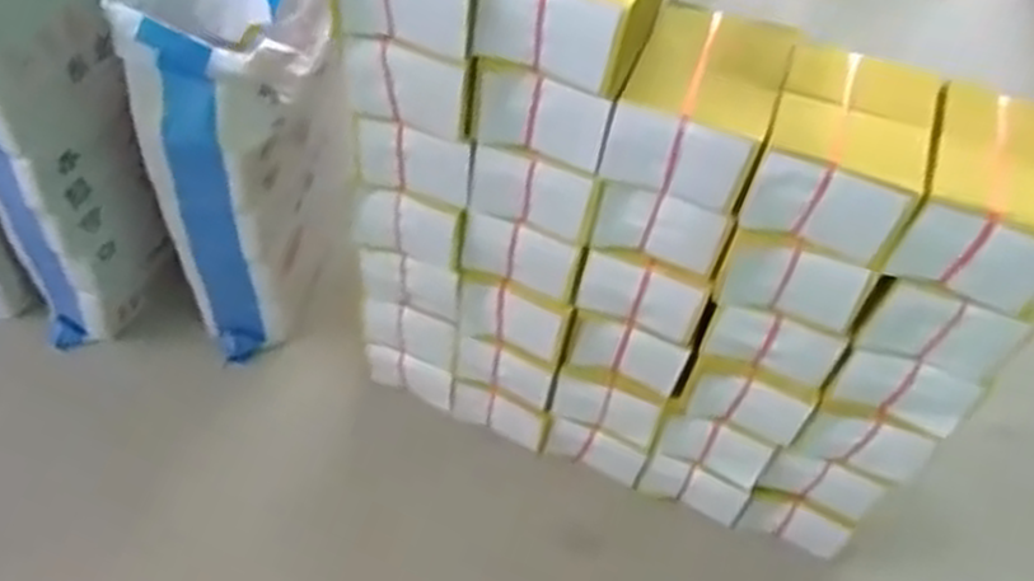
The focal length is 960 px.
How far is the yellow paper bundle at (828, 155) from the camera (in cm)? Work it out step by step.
Opposite edges: (876, 58), (816, 250)
True span ~ 22.3 cm
Span in the image = sqrt((876 - 816)**2 + (250 - 58)**2) = 201 px
Depth = focal length * true span / span in the image = 960 * 22.3 / 201 = 106.5 cm
